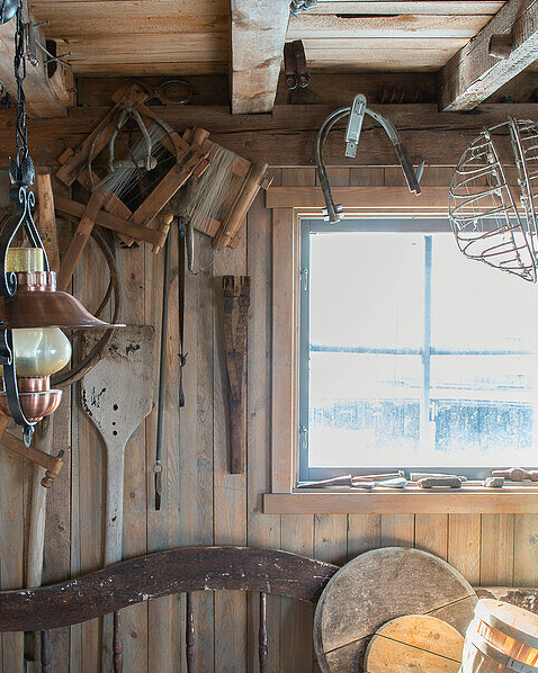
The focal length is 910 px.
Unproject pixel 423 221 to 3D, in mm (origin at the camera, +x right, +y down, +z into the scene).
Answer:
(547, -403, 3327)

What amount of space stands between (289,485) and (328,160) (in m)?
1.13

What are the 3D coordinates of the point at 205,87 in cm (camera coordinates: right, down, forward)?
(-22, -86, 327)

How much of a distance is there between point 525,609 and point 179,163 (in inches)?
74.4

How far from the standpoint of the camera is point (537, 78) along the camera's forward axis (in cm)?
333

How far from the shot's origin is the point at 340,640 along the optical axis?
9.90 feet

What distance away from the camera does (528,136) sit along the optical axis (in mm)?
3206

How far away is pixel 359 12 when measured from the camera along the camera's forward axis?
270 cm

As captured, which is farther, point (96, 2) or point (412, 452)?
point (412, 452)

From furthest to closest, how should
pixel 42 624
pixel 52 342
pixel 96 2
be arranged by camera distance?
pixel 42 624, pixel 96 2, pixel 52 342

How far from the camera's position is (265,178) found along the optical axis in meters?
3.22

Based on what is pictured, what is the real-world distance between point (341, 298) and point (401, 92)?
73cm

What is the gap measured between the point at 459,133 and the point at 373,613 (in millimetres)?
1677

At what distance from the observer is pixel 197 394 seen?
3185mm

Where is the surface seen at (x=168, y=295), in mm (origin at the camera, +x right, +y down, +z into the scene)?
(-352, -140, 3188)

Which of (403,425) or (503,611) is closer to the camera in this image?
(503,611)

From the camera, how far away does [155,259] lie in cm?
319

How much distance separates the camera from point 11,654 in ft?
10.2

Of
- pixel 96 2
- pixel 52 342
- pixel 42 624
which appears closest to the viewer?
pixel 52 342

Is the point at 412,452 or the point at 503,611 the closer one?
the point at 503,611

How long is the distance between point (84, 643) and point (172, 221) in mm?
1519

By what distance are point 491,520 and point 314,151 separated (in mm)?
1428

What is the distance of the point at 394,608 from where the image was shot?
3.07 metres
